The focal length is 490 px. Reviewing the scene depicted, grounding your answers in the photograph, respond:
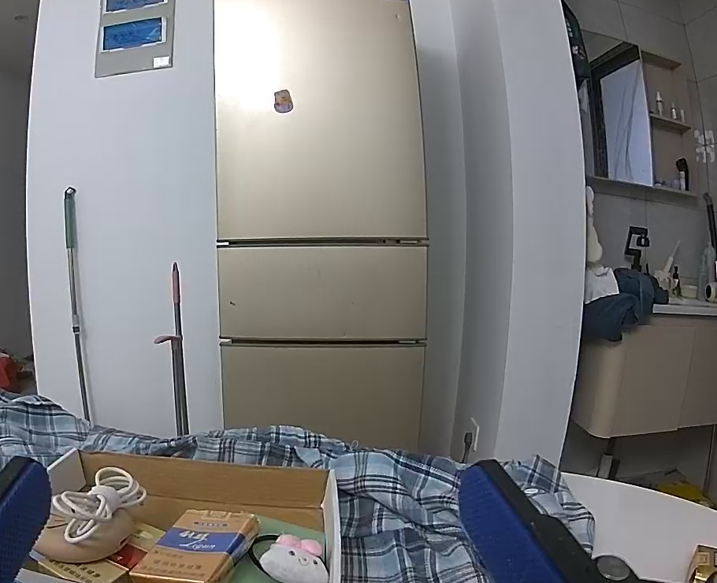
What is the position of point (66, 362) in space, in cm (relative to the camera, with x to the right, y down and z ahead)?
(-114.8, 27.9, 165.6)

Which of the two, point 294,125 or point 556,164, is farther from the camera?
point 556,164

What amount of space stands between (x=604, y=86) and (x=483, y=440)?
2.36 m

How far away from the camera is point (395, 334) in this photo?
1.21 meters

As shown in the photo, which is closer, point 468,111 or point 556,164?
point 556,164

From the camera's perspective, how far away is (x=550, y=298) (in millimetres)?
1302

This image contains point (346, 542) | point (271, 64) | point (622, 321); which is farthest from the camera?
point (622, 321)

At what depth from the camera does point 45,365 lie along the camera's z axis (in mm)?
1650

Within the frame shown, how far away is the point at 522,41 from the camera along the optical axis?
123.1 centimetres

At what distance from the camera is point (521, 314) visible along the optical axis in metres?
1.30

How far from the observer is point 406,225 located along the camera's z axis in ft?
3.88

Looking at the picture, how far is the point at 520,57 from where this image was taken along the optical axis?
4.056 ft

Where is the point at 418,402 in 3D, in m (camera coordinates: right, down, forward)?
(0.162, 0.281, 1.229)

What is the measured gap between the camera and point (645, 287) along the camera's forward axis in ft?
4.20

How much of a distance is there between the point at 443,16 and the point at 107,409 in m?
2.04

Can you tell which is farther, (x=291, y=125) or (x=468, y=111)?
(x=468, y=111)

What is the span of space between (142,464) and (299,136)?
93.7 cm

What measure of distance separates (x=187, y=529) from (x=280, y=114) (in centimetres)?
104.7

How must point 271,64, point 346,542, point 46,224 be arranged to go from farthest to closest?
1. point 46,224
2. point 271,64
3. point 346,542

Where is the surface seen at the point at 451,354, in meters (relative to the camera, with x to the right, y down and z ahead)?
(0.346, 0.224, 1.761)

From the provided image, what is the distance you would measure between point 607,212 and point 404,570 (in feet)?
5.74

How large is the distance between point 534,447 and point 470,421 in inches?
11.34

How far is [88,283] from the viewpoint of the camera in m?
1.64
